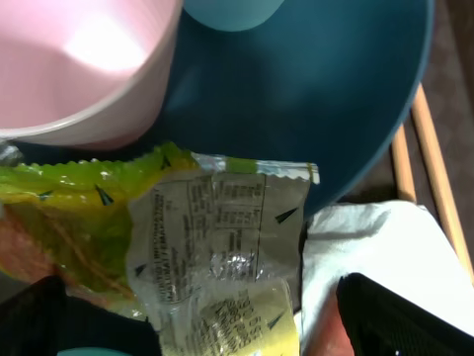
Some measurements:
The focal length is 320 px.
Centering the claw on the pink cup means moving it 6.7 cm to the left and 5.4 cm up.
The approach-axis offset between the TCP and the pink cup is 8.8 cm.
